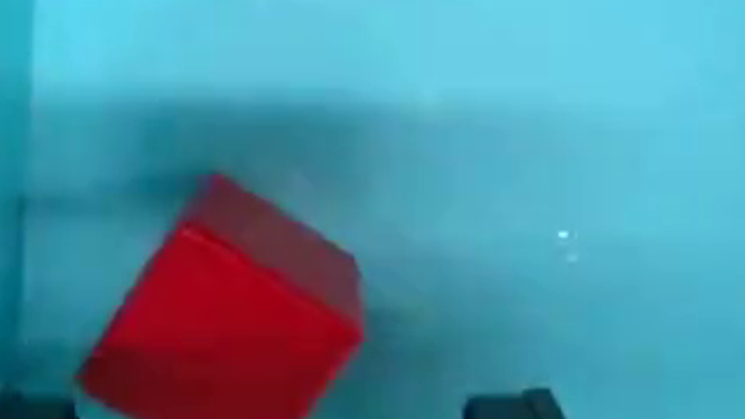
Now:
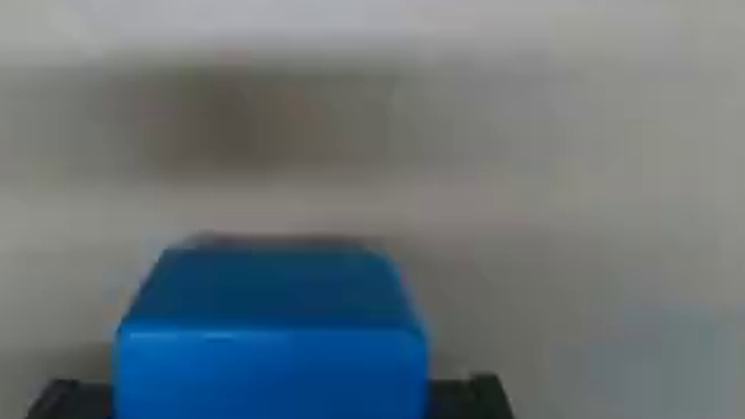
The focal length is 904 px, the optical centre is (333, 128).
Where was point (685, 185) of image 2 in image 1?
out of view
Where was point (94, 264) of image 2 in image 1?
out of view
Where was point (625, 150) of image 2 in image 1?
out of view
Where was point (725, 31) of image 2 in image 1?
out of view
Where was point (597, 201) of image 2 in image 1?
out of view
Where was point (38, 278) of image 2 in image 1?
out of view
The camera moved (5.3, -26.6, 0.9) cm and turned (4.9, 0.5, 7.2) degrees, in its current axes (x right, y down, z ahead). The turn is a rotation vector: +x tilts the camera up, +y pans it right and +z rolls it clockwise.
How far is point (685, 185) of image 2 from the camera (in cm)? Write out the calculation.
Same point in image 1: out of view, so can't triangulate
Depth by eye ≈ 21.6 cm
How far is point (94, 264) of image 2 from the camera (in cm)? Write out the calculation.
Same point in image 1: out of view, so can't triangulate
Depth by eye ≈ 20.9 cm
